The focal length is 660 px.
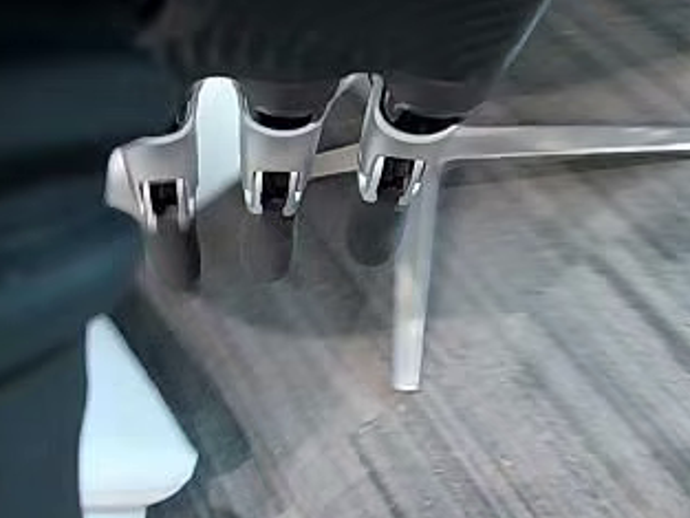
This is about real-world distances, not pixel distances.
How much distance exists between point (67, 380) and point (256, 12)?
0.039m

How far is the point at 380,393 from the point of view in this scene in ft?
2.230

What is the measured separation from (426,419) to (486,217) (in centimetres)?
20.4

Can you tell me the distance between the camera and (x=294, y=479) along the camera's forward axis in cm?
69.7

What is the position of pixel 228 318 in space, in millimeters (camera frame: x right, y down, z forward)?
(-142, 72, 793)

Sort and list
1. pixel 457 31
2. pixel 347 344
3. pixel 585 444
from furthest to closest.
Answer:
1. pixel 347 344
2. pixel 585 444
3. pixel 457 31

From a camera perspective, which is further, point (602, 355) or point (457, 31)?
point (602, 355)

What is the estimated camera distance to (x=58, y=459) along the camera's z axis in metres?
0.063

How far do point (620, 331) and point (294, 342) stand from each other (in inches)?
12.48

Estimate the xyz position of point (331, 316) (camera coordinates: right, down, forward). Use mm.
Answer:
(-16, 62, 728)

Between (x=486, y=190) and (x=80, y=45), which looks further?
(x=486, y=190)

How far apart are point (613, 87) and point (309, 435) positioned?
0.439 meters

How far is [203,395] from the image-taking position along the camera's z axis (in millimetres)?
780

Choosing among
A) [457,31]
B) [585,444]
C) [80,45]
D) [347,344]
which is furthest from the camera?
[347,344]

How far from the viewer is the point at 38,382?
0.191 feet

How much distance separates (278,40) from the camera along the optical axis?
6.6 centimetres

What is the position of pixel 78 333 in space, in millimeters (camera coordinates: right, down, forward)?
(-26, 7, 61)

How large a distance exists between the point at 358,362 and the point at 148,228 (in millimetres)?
577

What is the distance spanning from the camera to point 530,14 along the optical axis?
7.4cm

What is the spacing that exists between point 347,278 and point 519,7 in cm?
66.3

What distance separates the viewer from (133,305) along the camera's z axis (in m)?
0.876

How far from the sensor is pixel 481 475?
0.613m

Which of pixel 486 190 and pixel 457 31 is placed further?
pixel 486 190
